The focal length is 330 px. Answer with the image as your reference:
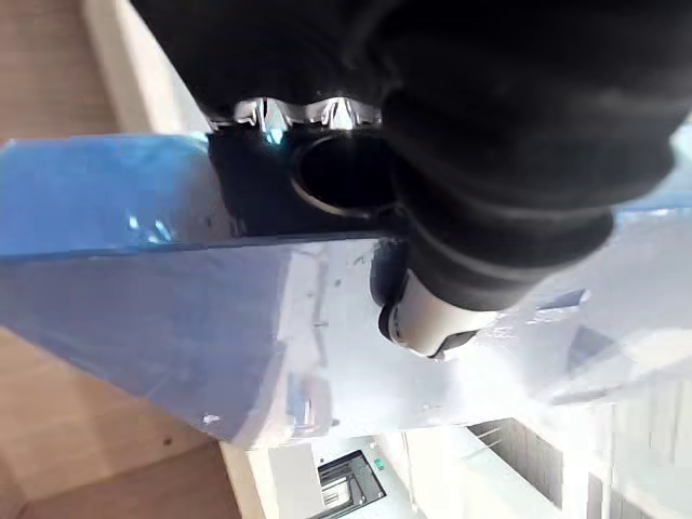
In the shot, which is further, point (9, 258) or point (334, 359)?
point (334, 359)

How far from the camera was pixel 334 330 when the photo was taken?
0.369 ft

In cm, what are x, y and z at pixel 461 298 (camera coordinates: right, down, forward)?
(2.5, 0.7, 7.9)

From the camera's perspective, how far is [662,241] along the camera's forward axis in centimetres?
9.7

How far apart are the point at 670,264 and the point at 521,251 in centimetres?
8.8

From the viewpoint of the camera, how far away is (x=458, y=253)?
0.199 feet

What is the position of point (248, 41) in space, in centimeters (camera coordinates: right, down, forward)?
(-1.5, -3.2, 4.7)

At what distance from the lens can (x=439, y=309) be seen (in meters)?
0.085

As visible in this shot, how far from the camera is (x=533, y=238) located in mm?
63

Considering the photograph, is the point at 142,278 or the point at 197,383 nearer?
the point at 142,278

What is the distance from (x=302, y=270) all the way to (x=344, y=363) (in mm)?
64

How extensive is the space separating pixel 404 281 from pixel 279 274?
3.2 centimetres

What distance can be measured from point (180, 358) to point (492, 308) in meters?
0.094

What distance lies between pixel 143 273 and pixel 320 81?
54 mm

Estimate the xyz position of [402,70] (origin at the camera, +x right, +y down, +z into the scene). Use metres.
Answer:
(0.007, -0.029, 0.049)

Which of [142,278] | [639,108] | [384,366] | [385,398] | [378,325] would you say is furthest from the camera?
[385,398]

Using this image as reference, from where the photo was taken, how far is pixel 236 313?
8.8cm

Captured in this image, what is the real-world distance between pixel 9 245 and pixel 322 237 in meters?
0.066

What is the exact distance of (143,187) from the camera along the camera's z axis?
0.069m

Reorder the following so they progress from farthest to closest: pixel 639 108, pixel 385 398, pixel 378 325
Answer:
1. pixel 385 398
2. pixel 378 325
3. pixel 639 108

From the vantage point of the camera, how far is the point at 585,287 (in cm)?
12.4

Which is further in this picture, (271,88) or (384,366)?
(384,366)

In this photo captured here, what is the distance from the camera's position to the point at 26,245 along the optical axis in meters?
0.068
